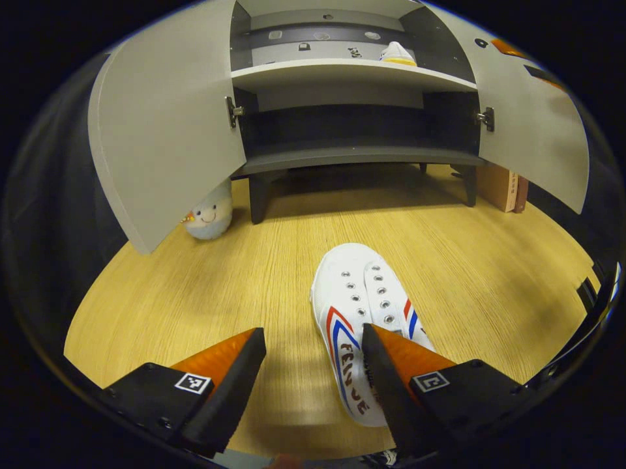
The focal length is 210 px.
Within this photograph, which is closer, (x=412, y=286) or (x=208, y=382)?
(x=208, y=382)

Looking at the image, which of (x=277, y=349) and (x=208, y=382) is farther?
(x=277, y=349)

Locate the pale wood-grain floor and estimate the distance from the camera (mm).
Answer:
(200, 293), 253 mm

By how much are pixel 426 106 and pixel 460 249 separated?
0.518 m

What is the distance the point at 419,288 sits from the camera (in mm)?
231

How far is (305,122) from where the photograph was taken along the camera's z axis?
51.0 centimetres

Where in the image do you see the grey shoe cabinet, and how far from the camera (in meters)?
(350,153), 0.308 meters

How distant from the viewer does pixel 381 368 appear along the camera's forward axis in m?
0.091

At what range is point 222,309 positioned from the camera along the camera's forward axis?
0.759ft

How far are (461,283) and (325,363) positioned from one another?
0.687ft

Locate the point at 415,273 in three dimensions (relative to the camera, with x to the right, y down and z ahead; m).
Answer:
(0.139, 0.059, 0.253)

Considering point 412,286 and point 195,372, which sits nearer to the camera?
point 195,372

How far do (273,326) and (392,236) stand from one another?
23.7 cm

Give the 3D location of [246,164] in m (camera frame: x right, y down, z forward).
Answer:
(-0.108, -0.130, 0.310)

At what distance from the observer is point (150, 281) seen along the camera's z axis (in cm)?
27.3

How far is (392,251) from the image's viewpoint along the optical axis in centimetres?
29.4

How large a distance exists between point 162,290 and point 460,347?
0.414m

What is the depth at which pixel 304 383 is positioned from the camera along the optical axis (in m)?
0.151

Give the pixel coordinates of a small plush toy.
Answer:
[209,215]

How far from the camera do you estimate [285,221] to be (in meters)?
0.389
